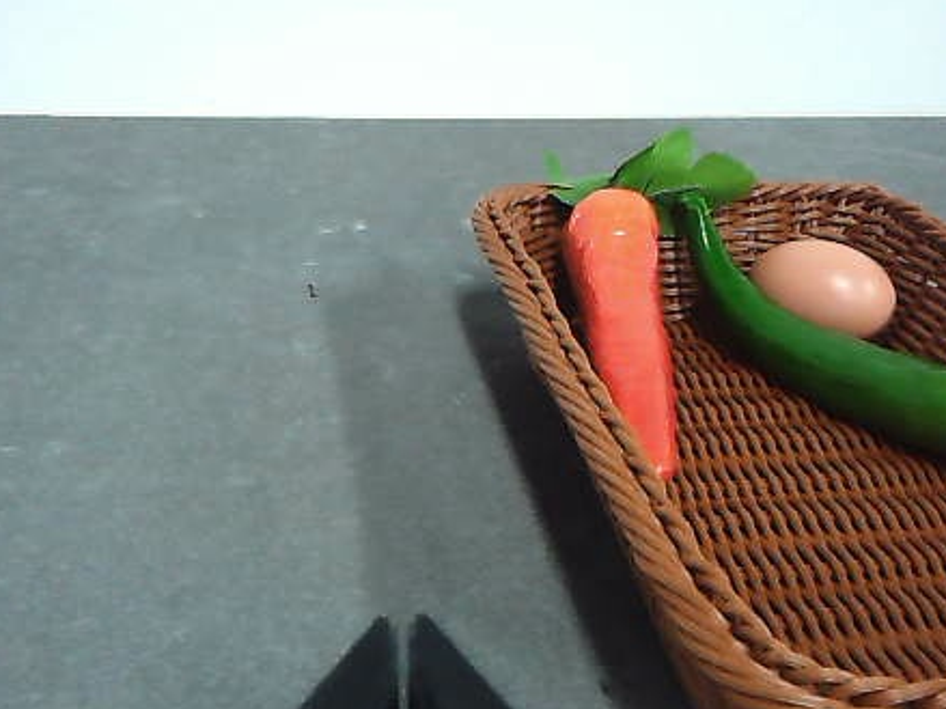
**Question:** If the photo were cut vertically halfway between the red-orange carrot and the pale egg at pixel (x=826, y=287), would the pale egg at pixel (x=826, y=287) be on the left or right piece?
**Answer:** right

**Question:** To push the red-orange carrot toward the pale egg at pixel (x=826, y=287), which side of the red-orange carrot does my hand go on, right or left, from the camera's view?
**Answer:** left

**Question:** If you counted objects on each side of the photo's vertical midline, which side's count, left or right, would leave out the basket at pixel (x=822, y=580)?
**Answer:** left

